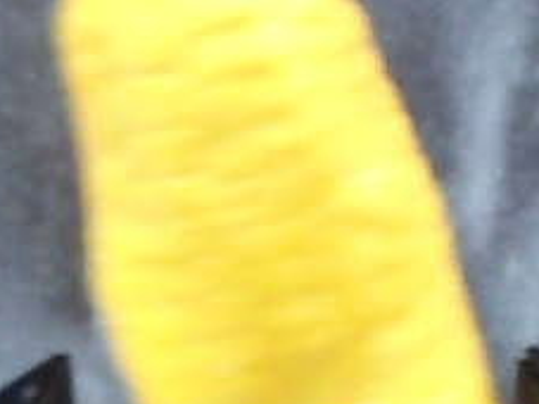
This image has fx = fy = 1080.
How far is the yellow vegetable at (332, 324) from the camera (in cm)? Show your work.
True size ≈ 4.0 cm
Edge pixels: (129, 387), (465, 284)
Size in the image = sqrt((465 - 129)^2 + (387 - 284)^2) = 351 px
Depth = focal length * true size / size in the image = 1080 * 4.0 / 351 = 12.3 cm
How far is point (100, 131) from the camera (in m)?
0.118
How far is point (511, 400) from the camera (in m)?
0.167
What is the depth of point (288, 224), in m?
0.113
